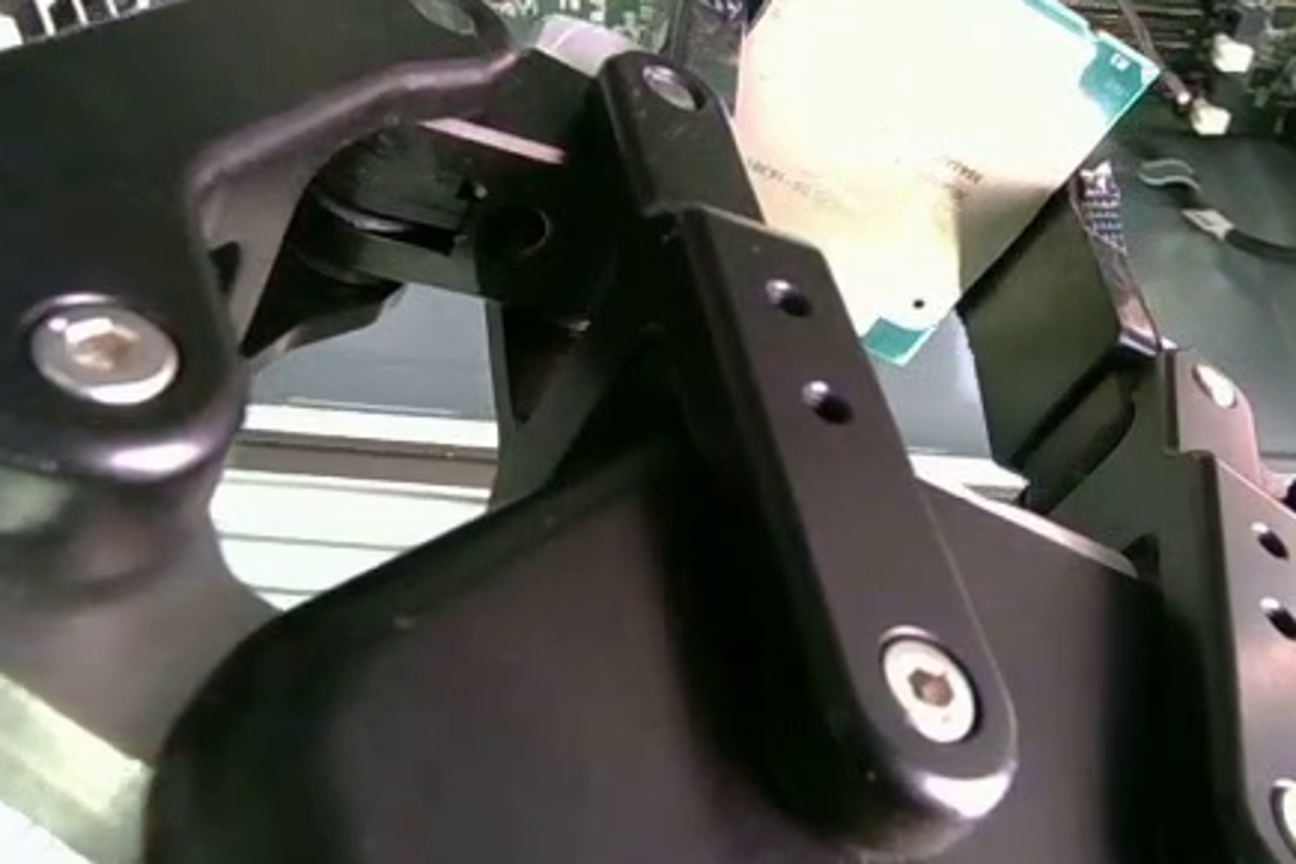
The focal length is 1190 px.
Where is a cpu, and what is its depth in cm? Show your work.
Location: (928, 111)
Endpoints: (746, 34), (1030, 220)
Span in the image = √((1030 - 746)² + (220 - 34)²) = 339 px
True span ≈ 4.3 cm
Distance from the camera = focal length × true span / span in the image = 1190 × 4.3 / 339 = 15.1 cm
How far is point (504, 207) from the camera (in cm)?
11.4
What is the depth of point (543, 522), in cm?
7.5
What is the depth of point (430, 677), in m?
0.06
